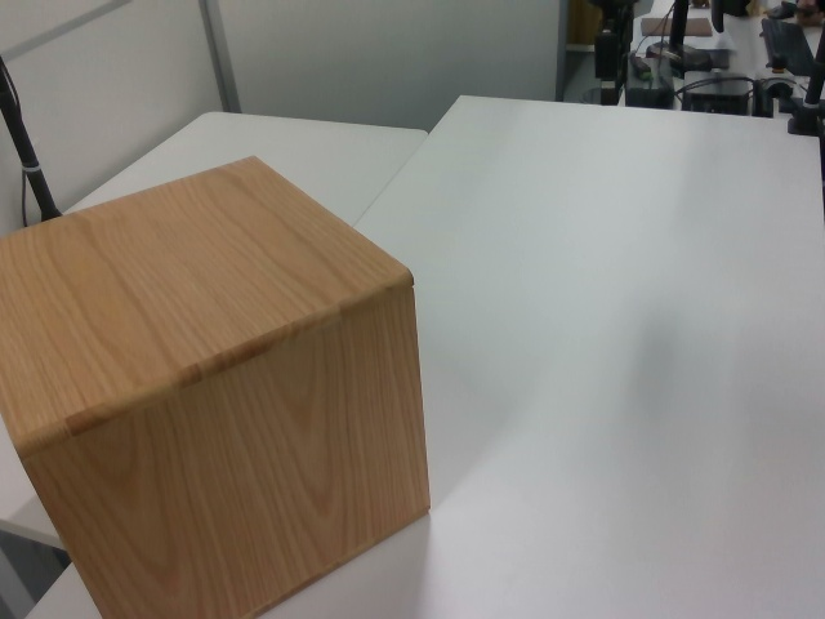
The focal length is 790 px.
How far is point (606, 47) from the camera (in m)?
0.936
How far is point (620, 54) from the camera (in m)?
0.968
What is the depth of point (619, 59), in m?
0.969
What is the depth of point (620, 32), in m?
0.958
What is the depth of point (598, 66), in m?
0.956
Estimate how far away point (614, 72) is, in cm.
95.5
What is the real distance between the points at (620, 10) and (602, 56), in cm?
5.8
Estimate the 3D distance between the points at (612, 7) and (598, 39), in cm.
4.3
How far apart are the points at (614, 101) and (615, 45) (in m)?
0.082
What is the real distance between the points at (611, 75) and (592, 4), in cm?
8.7
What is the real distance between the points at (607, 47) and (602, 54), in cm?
1.1
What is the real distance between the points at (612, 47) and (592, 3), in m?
0.063
